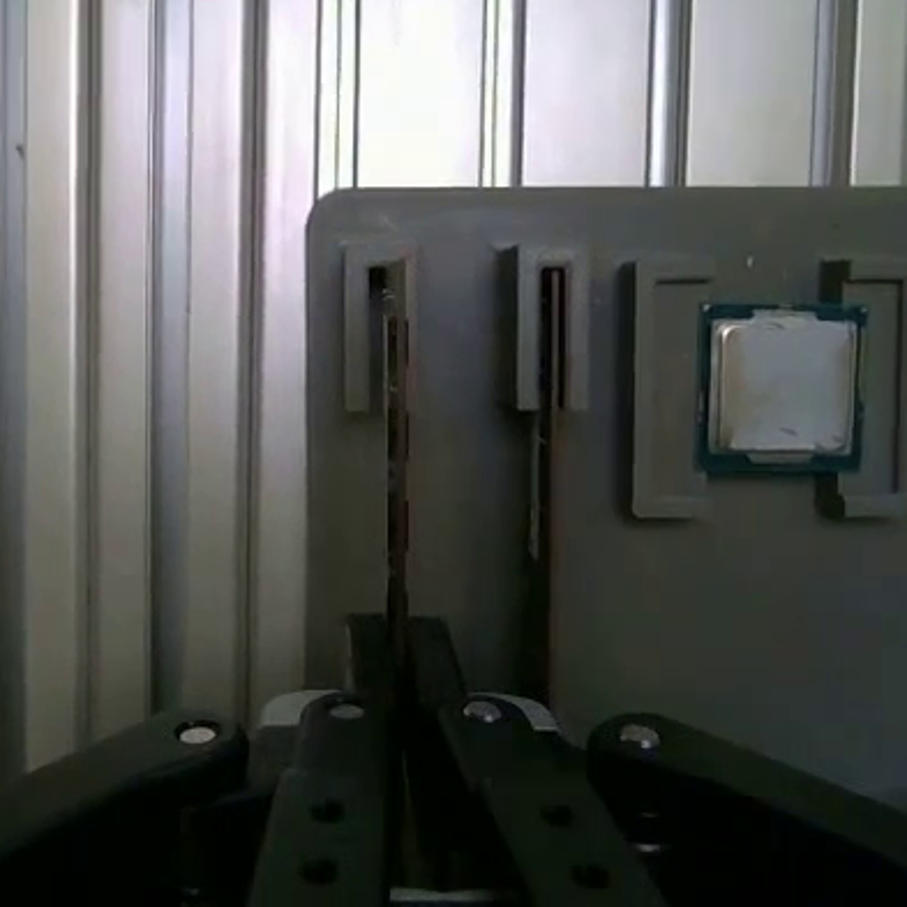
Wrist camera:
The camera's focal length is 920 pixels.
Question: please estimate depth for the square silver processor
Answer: roughly 0.199 m

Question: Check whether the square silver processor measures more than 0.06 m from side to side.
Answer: no

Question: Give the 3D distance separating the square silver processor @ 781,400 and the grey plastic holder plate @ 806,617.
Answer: roughly 0.055 m

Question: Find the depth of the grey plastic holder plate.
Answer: roughly 0.213 m

